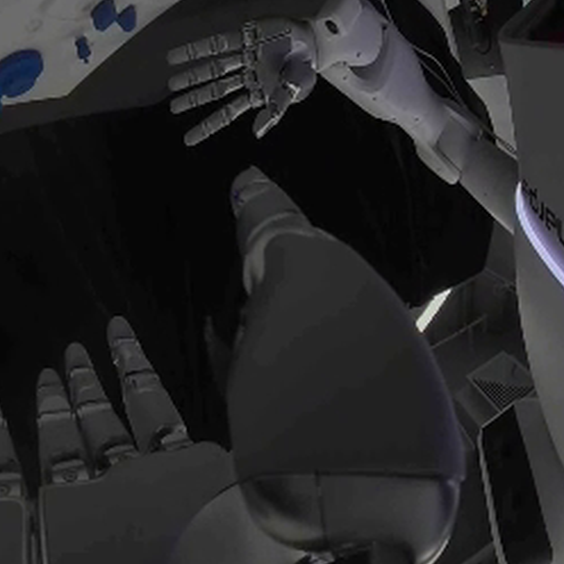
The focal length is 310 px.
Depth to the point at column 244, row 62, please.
34.1 cm

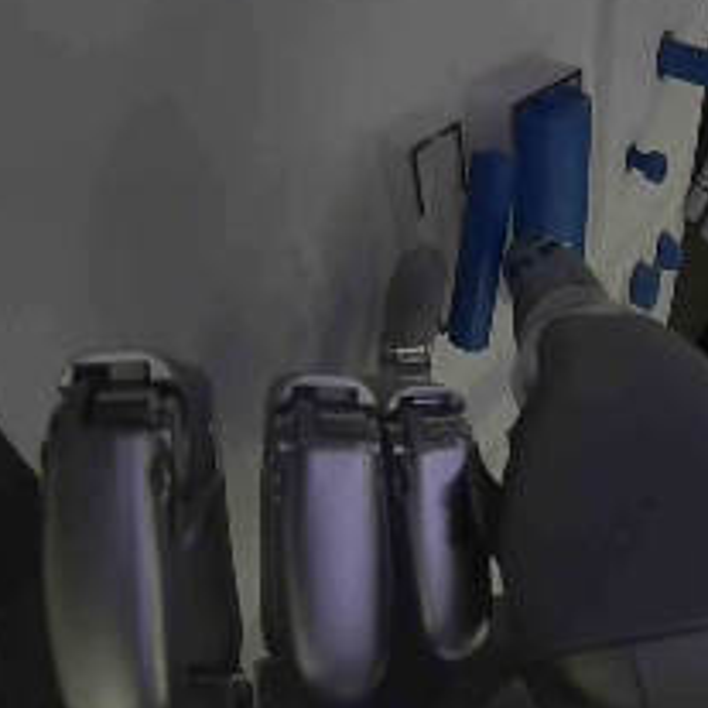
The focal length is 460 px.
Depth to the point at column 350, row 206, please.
12.6 cm

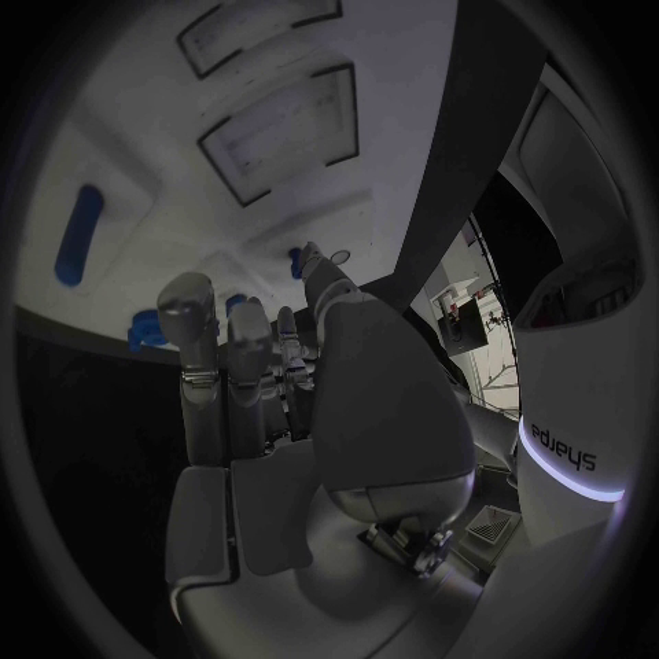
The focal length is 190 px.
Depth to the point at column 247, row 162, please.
6.7 cm

